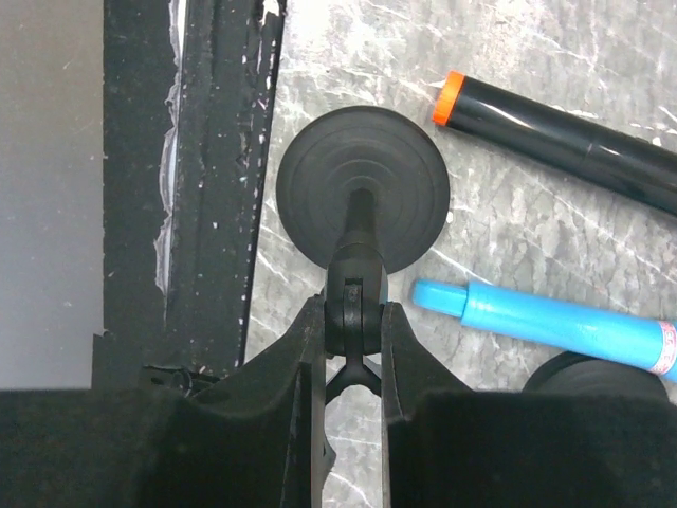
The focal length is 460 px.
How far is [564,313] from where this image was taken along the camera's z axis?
301mm

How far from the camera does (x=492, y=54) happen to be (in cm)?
28.5

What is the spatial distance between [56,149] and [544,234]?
357mm

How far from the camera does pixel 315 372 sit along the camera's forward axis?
0.09 metres

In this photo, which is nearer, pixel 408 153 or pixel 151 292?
pixel 408 153

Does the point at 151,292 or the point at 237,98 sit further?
the point at 151,292

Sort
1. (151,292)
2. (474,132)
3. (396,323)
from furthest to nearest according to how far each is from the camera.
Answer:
(151,292), (474,132), (396,323)

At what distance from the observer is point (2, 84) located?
34.2 cm

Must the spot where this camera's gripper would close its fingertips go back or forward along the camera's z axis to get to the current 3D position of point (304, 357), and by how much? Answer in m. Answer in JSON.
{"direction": "back", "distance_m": 0.054}

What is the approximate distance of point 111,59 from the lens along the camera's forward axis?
32.3cm

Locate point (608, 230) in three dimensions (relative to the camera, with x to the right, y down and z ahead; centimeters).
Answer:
(18.8, -1.7, 30.3)

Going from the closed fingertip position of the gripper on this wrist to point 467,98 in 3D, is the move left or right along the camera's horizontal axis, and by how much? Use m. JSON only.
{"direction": "right", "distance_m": 0.070}

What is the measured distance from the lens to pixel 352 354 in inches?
5.71

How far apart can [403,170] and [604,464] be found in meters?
0.27

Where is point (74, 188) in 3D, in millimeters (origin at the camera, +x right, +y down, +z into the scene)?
(-196, -49, 357)

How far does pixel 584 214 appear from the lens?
0.30 metres

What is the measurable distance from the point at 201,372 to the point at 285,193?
7.01 inches

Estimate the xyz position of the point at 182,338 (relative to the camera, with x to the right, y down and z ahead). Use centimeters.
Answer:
(-12.5, 6.8, 38.1)

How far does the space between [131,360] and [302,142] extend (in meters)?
0.24

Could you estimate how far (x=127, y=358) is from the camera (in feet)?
1.29

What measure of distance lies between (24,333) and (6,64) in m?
0.21

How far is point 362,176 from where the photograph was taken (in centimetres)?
29.5

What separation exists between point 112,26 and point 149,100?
0.166 feet

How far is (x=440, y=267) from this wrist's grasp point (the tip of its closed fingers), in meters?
0.20

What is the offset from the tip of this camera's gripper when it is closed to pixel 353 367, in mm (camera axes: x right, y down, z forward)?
(-1, 18, -5)

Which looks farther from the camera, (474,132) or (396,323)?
(474,132)

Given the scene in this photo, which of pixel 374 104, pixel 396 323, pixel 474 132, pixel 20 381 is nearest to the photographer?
pixel 396 323
